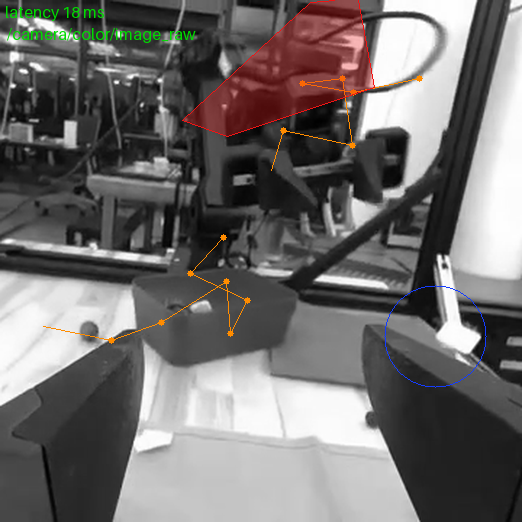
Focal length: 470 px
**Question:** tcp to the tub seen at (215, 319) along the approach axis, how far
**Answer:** 0.382m

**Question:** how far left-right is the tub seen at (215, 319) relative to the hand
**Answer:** Left by 0.003m

